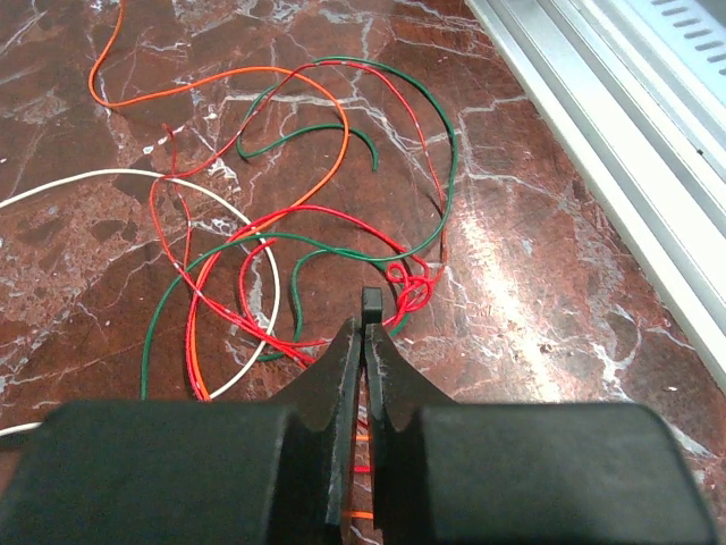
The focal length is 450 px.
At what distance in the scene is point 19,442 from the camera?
181mm

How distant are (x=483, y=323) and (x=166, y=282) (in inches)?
5.84

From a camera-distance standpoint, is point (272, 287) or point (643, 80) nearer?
point (272, 287)

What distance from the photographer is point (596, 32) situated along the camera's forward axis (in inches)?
10.50

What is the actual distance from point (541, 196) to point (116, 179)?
0.736ft

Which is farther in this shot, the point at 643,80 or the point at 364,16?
the point at 364,16

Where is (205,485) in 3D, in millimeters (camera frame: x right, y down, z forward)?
(-11, 15, 31)

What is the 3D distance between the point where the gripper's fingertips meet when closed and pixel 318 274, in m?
0.063

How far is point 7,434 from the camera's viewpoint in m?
0.183

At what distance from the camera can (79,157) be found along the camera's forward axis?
248 mm

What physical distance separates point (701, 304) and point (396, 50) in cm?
21.3

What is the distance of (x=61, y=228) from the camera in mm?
227

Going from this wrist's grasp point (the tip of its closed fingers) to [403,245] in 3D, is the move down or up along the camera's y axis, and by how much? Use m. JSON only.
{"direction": "up", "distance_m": 0.031}

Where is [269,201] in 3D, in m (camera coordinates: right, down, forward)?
(-0.049, -0.037, 0.228)

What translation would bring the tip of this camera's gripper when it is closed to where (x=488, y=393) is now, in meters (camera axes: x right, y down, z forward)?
(0.057, 0.031, 0.031)

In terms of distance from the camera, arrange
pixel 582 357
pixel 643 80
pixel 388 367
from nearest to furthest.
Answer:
pixel 388 367 < pixel 582 357 < pixel 643 80

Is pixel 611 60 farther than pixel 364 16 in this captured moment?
No

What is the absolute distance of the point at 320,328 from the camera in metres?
0.196

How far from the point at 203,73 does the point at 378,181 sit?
13.8 centimetres

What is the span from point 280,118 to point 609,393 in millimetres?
214

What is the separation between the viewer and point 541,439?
3.3cm

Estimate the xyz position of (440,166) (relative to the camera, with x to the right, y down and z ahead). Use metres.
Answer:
(0.040, -0.056, 0.232)

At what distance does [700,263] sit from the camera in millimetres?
199

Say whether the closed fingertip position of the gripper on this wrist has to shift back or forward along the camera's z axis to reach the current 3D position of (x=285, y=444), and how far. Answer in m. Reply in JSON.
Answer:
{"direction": "back", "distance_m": 0.114}

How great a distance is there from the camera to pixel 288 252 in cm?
21.4

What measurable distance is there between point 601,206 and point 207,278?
195 millimetres

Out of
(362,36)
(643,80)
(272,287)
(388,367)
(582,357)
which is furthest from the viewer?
(362,36)
